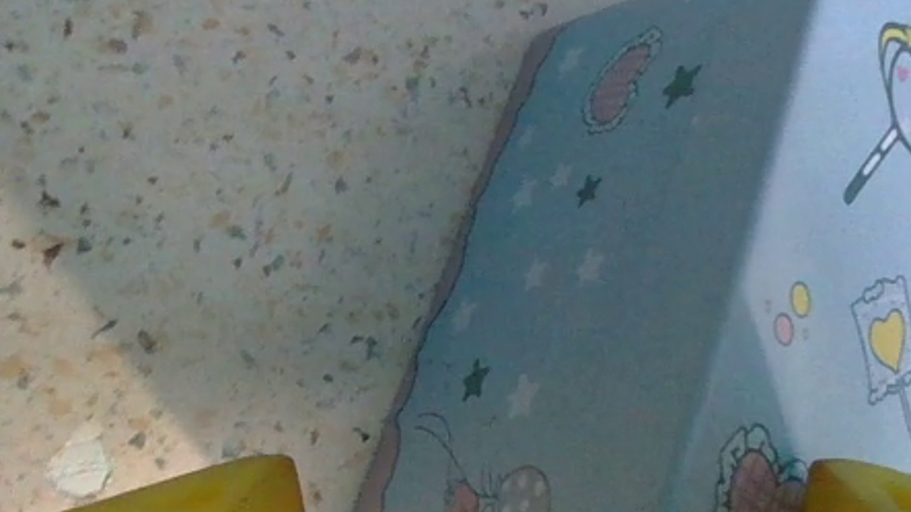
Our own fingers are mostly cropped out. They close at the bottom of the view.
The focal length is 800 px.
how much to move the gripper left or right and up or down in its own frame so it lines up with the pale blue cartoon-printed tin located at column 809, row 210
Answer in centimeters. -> 3.0 centimeters right, then 3.1 centimeters up
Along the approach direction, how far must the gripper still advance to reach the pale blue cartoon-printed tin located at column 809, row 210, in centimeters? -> 1.5 centimeters
